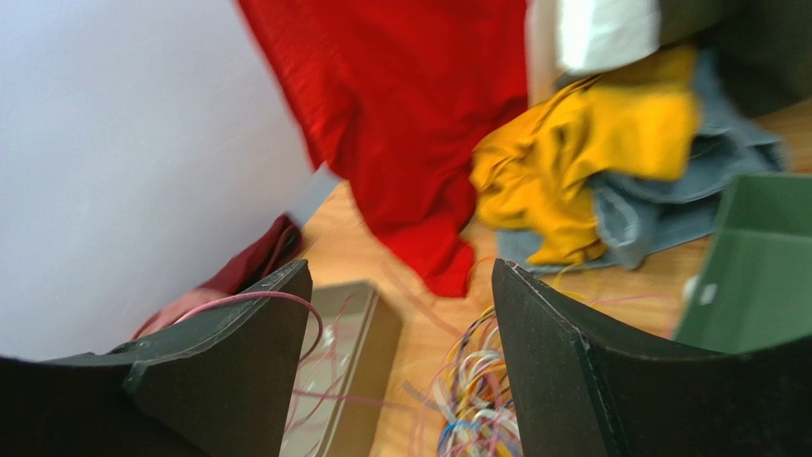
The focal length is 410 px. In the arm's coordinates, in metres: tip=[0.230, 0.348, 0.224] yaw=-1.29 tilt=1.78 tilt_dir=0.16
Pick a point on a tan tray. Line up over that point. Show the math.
Tan tray: pixel (362, 332)
Going straight down, the gripper lands: below the image
Gap right in the image ≈ -0.129 m
Gap up in the image ≈ 0.133 m
Image right, in the arm's axes = (cos(yaw), sin(yaw)) = (cos(-1.29), sin(-1.29)) = (0.277, -0.961)
Image up, in the arm's axes = (-sin(yaw), cos(yaw)) = (0.961, 0.277)
Move = gap right * image right + gap up * image up = -0.129 * (0.277, -0.961) + 0.133 * (0.961, 0.277) = (0.092, 0.161) m
Target = tip + move = (0.230, 0.348) + (0.092, 0.161) = (0.322, 0.509) m
Distance to move = sqrt(0.092^2 + 0.161^2) = 0.185 m
Already lined up (within 0.02 m)? 0.185 >= 0.02, so no
